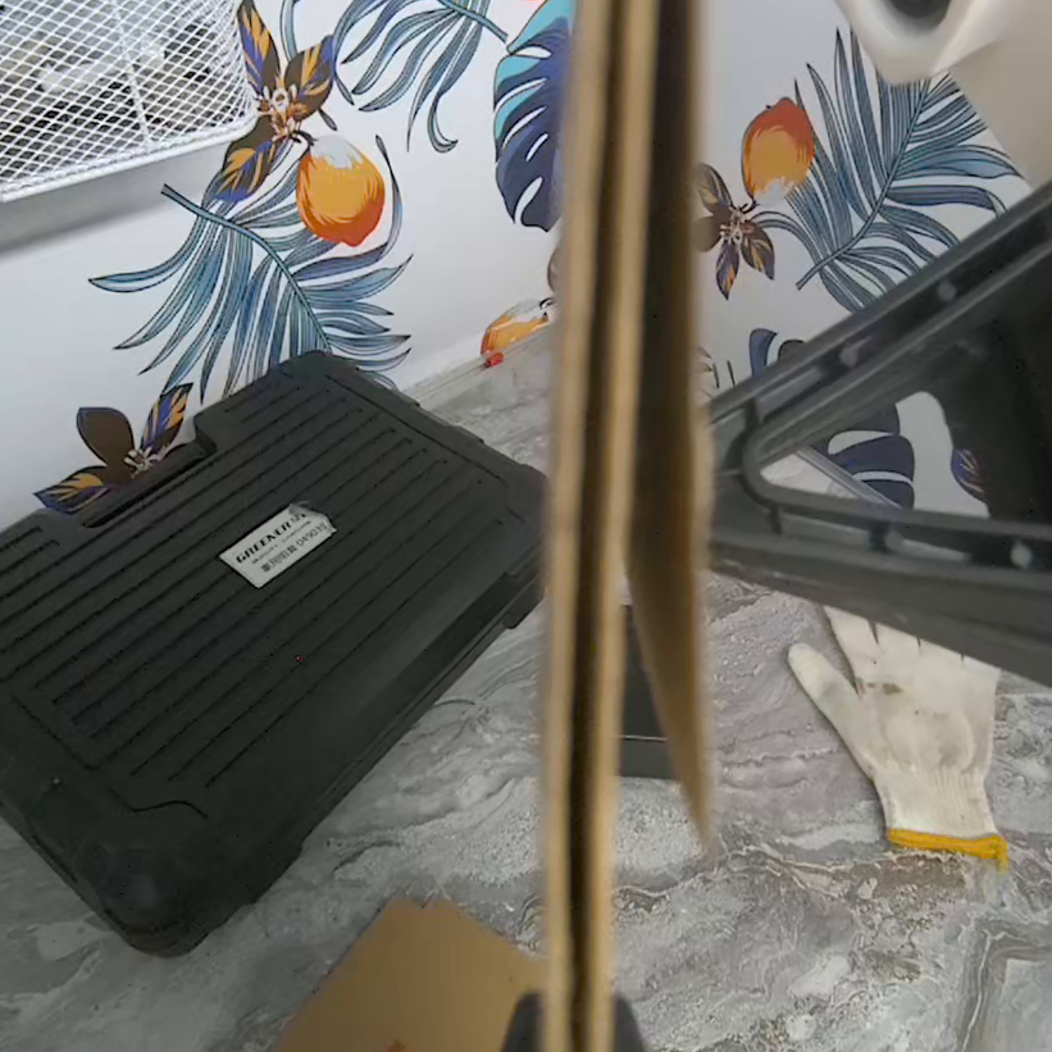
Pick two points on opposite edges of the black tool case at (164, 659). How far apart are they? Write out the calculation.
Real size ≈ 35.4 cm
Endpoints: (4, 814), (422, 411)
Size in pixels = sqrt((422 - 4)^2 + (814 - 411)^2) = 581 px
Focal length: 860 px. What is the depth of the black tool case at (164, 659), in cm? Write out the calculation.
Depth = focal length * real size / size in pixels = 860 * 35.4 / 581 = 52.4 cm
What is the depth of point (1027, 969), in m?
0.50
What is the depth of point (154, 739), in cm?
45.8
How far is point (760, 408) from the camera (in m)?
0.13
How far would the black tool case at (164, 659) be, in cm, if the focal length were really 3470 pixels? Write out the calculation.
Depth = focal length * real size / size in pixels = 3470 * 35.4 / 581 = 211.4 cm
